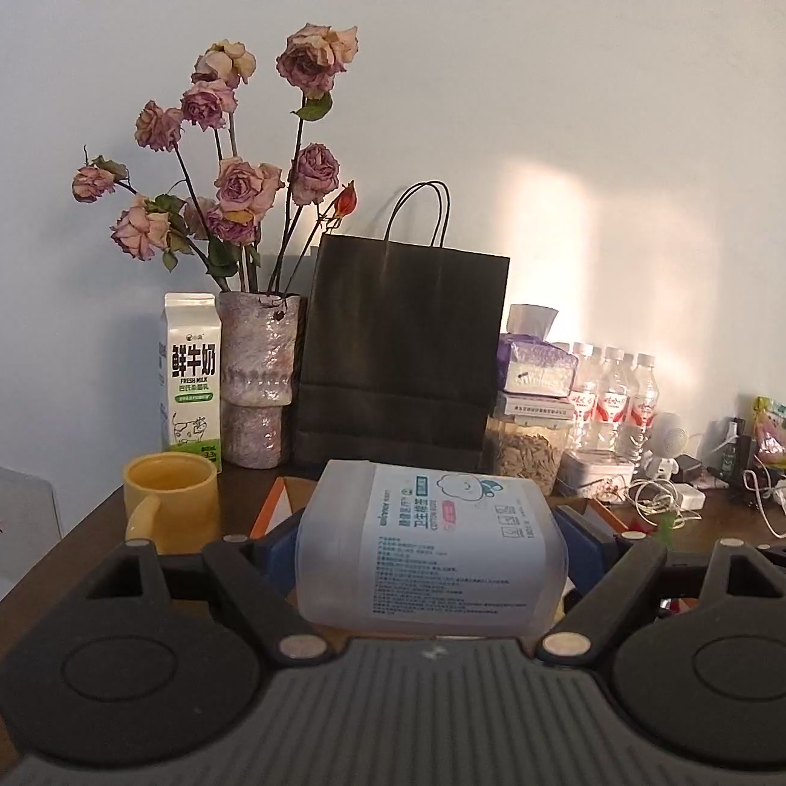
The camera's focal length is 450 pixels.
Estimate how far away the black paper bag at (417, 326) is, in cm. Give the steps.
Physical size ≈ 24.5 cm
Edge pixels: (308, 316), (497, 335)
Apparent size = √((497 − 308)² + (335 − 316)²) = 190 px
Distance from the camera = focal length × physical size ÷ apparent size = 450 × 24.5 ÷ 190 = 58.0 cm
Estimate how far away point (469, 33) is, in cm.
57.0
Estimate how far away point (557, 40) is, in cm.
58.7
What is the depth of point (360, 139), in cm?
59.5
